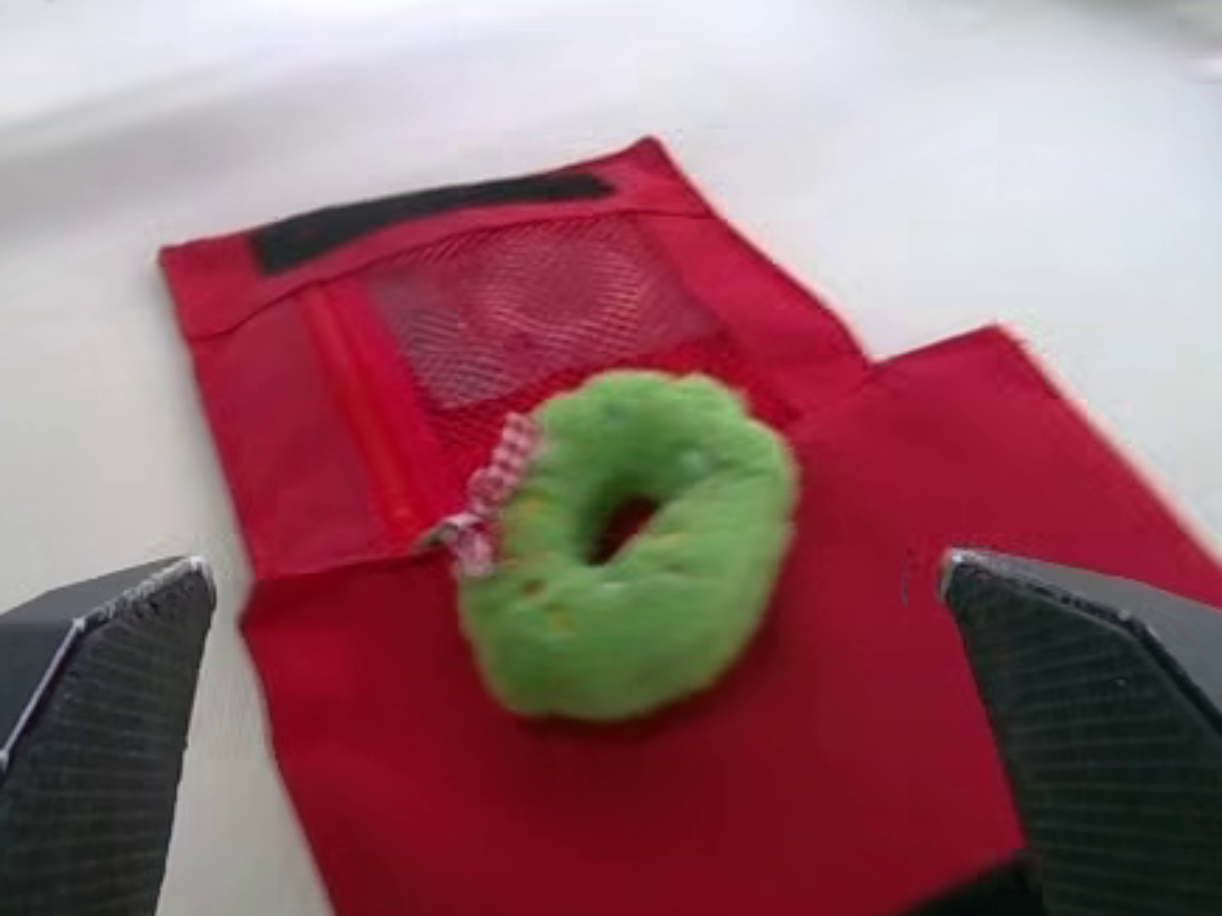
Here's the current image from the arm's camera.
please estimate depth for the green plush charm
Answer in inches.
About 7.7 inches from the camera.
How far should the jaws open to grab the green plush charm in inches?
Close to 2.1 inches.
